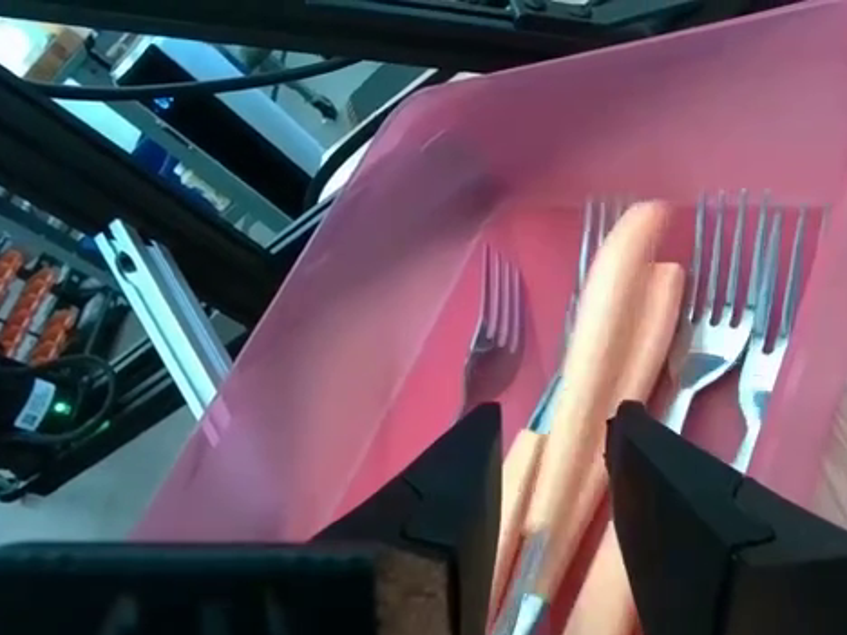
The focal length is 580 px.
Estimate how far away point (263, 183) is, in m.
1.121
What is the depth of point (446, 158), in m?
0.255
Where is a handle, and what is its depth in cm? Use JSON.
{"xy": [619, 272], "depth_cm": 18.7}
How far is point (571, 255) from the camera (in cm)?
23.8
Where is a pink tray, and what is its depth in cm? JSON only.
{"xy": [748, 102], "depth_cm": 16.2}
